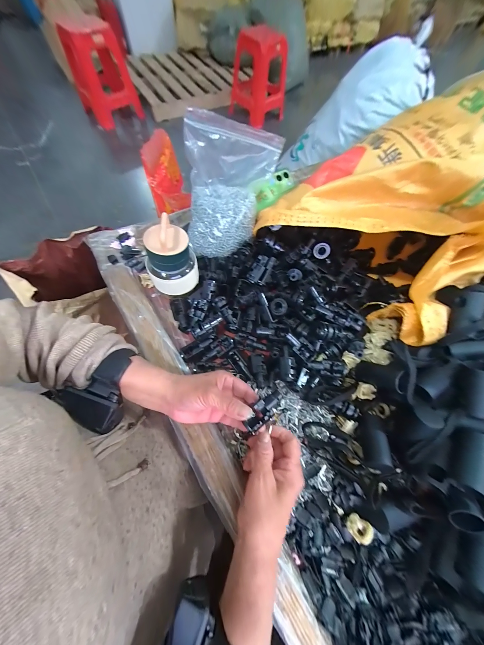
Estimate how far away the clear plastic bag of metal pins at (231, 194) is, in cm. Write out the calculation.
Edges: (211, 111), (211, 257)
Physical span: about 24.1 cm
Span in pixels = 257 - 111 = 146 px
Focal length: about 210 px
Distance = focal length * physical span / span in pixels = 210 * 24.1 / 146 = 34.7 cm
